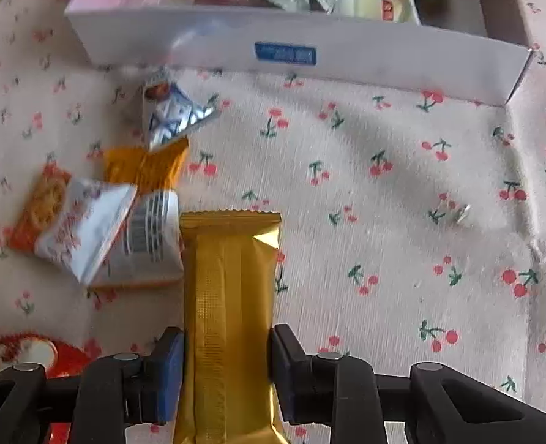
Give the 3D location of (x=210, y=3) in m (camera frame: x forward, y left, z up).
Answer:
(0.256, 0.036, 0.133)

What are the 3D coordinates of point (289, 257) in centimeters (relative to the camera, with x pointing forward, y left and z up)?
(19.6, -0.7, -1.5)

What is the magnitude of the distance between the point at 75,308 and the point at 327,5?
199 millimetres

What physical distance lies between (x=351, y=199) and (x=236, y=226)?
0.243 ft

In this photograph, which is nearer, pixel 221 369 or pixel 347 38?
pixel 221 369

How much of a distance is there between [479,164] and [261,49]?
0.123 metres

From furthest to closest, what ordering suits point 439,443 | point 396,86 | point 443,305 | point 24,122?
point 24,122, point 396,86, point 443,305, point 439,443

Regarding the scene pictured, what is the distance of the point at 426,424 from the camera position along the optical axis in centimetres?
7.4

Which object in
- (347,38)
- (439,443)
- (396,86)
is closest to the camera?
(439,443)

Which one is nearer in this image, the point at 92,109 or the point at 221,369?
the point at 221,369

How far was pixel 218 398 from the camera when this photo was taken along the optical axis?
0.410 feet

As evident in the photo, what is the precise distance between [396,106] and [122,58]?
0.158m

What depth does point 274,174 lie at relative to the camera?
0.213m

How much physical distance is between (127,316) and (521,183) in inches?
7.71

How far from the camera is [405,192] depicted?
203 millimetres

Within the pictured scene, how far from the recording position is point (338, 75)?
0.231 metres

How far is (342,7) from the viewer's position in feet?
0.757

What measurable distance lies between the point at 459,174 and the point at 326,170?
64mm

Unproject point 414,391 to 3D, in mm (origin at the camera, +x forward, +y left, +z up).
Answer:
(83, -29, -33)

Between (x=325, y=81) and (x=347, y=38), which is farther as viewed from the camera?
(x=325, y=81)

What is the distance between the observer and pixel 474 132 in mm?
217

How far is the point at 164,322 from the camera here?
0.620ft

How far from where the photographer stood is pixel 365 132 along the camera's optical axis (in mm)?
218
